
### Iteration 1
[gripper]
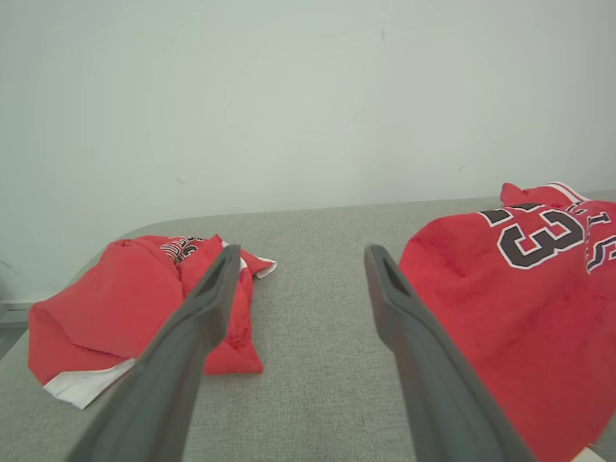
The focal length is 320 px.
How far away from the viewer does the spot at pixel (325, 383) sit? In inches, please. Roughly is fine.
9 inches
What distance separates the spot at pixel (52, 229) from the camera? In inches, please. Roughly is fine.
25 inches
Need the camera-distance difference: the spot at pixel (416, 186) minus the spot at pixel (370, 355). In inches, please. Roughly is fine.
16 inches

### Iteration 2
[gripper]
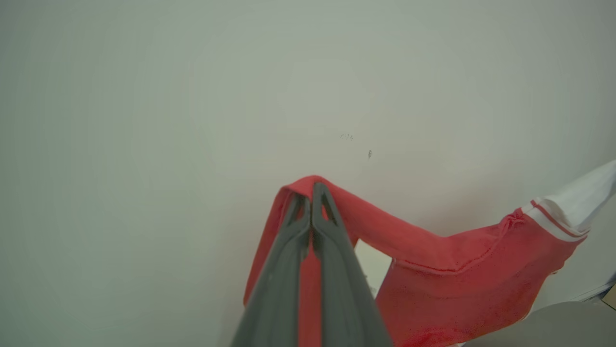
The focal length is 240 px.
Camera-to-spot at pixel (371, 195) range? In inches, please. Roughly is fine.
10 inches
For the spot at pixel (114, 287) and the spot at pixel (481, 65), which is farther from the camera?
The spot at pixel (481, 65)
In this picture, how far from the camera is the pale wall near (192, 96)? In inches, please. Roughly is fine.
10 inches

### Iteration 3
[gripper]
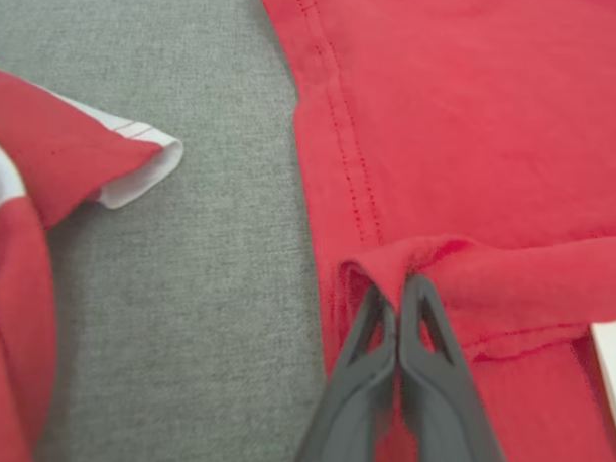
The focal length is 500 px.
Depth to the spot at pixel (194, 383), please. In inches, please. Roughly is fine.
5 inches

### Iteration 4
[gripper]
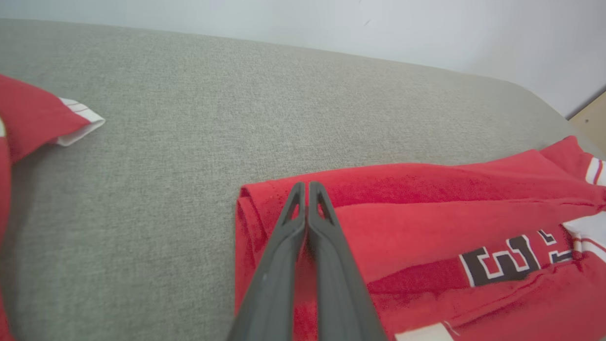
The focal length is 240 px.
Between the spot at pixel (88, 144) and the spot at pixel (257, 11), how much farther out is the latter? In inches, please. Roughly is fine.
10 inches
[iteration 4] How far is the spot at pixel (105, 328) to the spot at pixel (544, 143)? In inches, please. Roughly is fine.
17 inches
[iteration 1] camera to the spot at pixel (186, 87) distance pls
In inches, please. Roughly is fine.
21 inches
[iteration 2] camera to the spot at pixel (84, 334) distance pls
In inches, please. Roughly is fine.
8 inches
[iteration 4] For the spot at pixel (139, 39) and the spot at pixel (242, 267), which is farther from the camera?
The spot at pixel (139, 39)
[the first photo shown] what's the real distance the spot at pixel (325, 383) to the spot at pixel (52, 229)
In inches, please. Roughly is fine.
28 inches
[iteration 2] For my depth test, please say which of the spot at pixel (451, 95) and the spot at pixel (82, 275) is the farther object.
The spot at pixel (451, 95)
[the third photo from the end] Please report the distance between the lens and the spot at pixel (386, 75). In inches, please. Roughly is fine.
12 inches
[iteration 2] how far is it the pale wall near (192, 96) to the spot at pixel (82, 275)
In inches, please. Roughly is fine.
8 inches
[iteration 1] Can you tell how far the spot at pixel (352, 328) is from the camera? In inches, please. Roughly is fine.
10 inches
